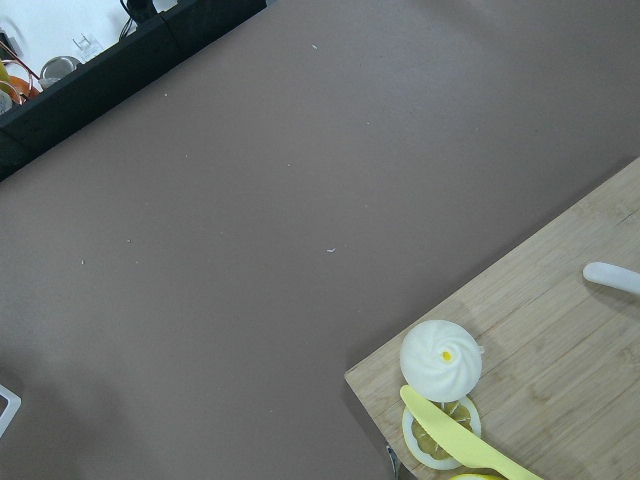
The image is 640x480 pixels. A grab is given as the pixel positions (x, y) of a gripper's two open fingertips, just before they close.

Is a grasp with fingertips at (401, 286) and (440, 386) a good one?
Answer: No

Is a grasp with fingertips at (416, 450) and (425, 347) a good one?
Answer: No

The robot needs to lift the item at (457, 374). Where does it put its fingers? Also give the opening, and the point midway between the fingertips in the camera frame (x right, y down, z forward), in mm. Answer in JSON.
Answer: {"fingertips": [[417, 310], [458, 414]], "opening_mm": 81, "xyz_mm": [89, 90, 354]}

